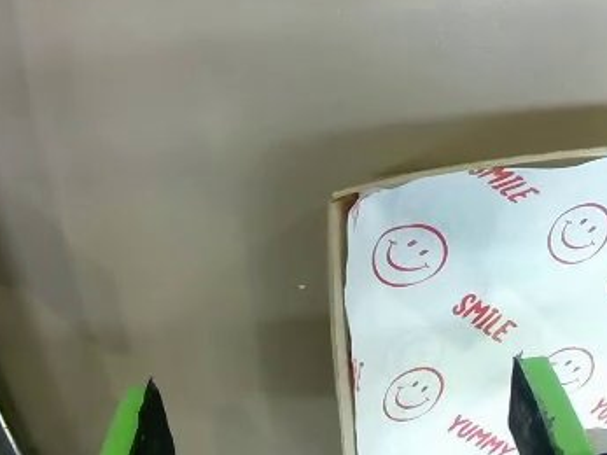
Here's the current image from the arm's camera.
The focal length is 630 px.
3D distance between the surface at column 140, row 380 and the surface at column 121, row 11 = 0.099 m
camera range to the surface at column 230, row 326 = 0.164 m
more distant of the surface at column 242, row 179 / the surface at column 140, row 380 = the surface at column 140, row 380
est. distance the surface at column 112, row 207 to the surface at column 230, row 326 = 0.043 m
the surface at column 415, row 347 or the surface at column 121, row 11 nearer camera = the surface at column 121, row 11
